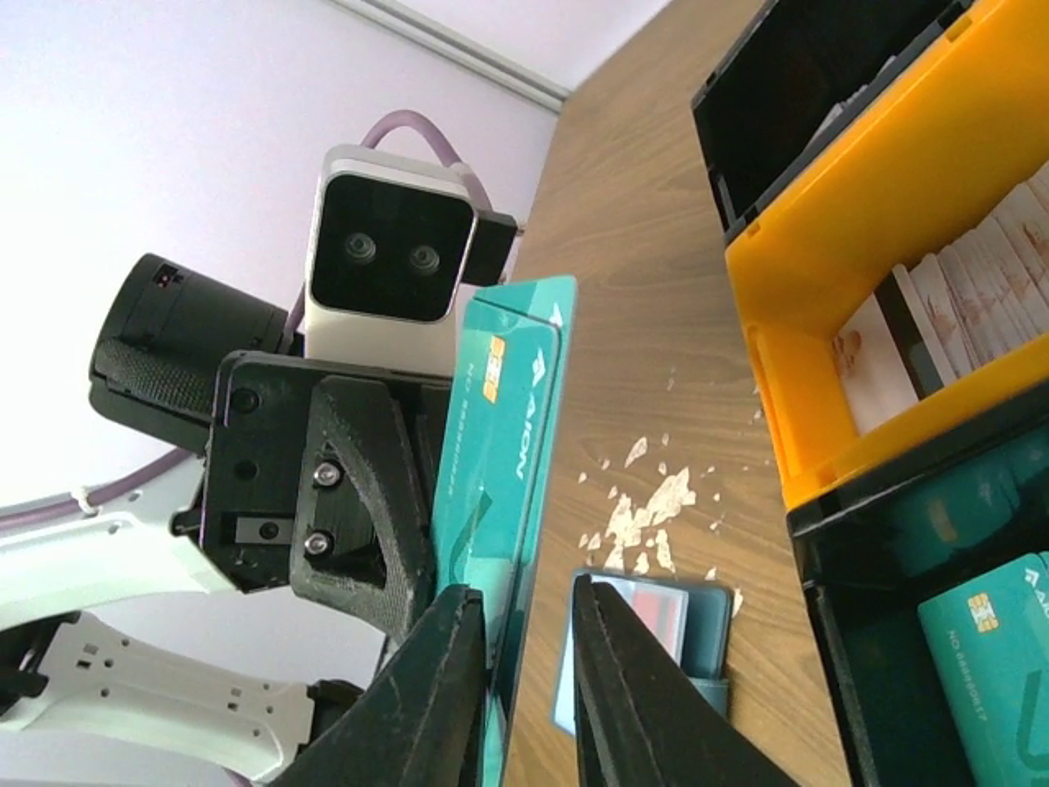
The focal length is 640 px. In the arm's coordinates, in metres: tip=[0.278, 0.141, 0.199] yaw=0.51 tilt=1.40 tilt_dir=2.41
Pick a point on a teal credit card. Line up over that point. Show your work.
Teal credit card: pixel (512, 361)
Going straight down, the gripper lands: right of the picture
Offset right in the picture ≈ 0.019 m, ignoring height (the point only appears left of the landing spot because of the viewpoint)
Offset up in the picture ≈ 0.030 m
Picture right, in the arm's axes = (cos(yaw), sin(yaw)) = (cos(0.51), sin(0.51)) = (0.873, 0.488)
Picture up, in the arm's axes = (-sin(yaw), cos(yaw)) = (-0.488, 0.873)
Move = offset right × picture right + offset up × picture up = 0.019 × (0.873, 0.488) + 0.030 × (-0.488, 0.873) = (0.002, 0.035) m
New position = tip + move = (0.278, 0.141) + (0.002, 0.035) = (0.280, 0.176) m
Length of the move = √(0.002² + 0.035²) = 0.035 m
Lined up before moving (within 0.02 m)? 0.035 ≥ 0.02, so no
